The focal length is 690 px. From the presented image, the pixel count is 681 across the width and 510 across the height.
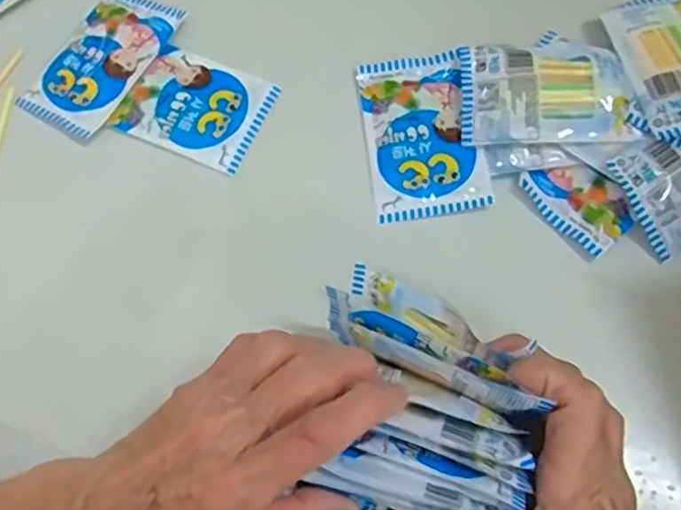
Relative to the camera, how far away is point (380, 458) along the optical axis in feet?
0.966

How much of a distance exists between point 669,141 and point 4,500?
0.366 metres

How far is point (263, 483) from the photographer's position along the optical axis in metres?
0.252

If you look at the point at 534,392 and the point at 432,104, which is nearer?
the point at 534,392

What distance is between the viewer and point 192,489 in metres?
0.253

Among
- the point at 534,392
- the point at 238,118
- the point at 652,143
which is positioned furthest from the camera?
the point at 238,118

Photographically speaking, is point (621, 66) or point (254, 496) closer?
point (254, 496)

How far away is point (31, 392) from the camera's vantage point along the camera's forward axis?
1.310 ft

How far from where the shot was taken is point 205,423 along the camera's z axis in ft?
0.876

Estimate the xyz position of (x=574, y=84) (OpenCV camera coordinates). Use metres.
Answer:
(0.132, -0.096, 0.388)

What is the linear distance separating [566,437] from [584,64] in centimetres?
21.9

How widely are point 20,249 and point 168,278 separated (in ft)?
0.285

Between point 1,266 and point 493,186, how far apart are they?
0.284 metres

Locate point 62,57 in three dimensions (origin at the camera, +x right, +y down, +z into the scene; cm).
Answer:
(-17.6, -12.5, 43.8)

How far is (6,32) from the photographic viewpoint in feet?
1.477

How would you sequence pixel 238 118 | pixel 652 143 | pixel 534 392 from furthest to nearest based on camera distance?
pixel 238 118
pixel 652 143
pixel 534 392

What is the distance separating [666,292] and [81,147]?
0.343 metres

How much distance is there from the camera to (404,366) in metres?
0.318

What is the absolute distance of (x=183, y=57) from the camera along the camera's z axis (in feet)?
1.422

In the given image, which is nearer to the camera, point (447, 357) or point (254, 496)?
point (254, 496)

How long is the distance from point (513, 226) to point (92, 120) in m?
0.257

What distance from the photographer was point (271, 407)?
0.268 meters

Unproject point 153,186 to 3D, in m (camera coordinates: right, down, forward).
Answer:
(-0.116, -0.042, 0.428)
